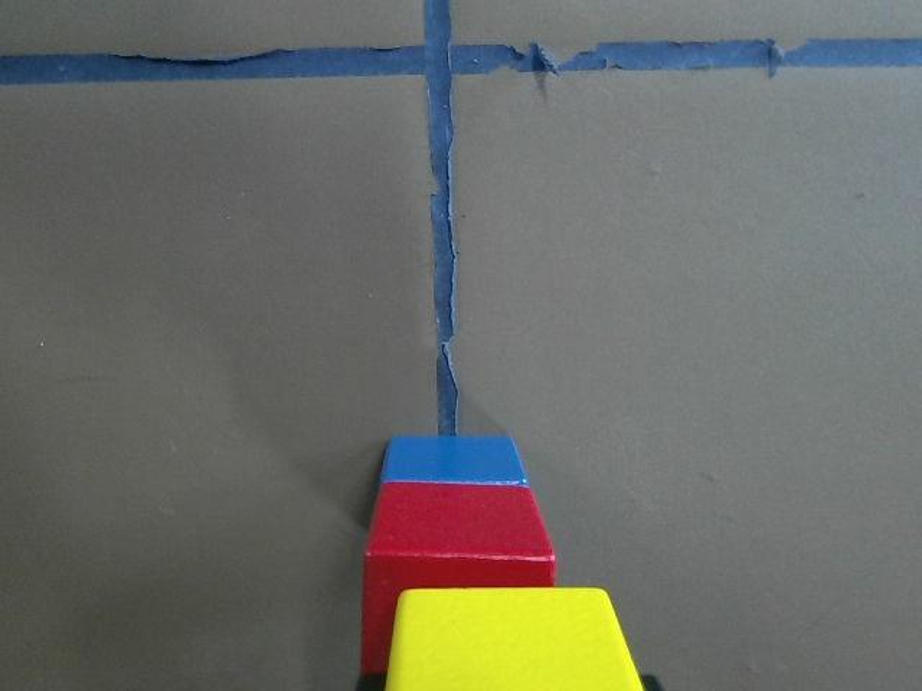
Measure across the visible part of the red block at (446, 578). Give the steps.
True size ≈ 5.1 cm
Edges: (365, 577), (554, 581)
Apparent size = √((554 − 365)² + (581 − 577)²) = 189 px
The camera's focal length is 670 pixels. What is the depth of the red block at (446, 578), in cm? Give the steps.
Distance = focal length × true size / apparent size = 670 × 5.1 / 189 = 18.1 cm
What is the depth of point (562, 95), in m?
0.248
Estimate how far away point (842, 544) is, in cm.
28.7
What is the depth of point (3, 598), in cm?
27.4
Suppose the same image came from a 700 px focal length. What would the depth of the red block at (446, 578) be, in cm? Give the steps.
Distance = focal length × true size / apparent size = 700 × 5.1 / 189 = 18.9 cm
